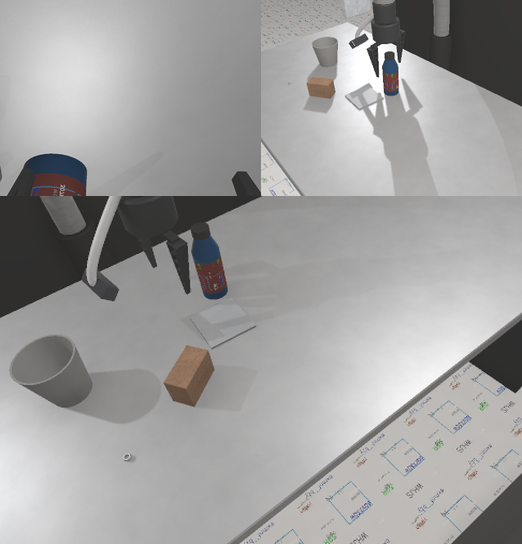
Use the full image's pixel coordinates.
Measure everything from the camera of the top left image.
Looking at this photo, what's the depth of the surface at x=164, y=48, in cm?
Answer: 11.1
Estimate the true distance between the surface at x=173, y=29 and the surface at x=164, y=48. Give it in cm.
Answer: 1.0
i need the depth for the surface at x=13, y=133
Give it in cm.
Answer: 14.3
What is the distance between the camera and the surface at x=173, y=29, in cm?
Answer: 10.5
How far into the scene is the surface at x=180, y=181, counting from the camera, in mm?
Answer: 199
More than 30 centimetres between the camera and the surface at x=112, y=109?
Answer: Nope
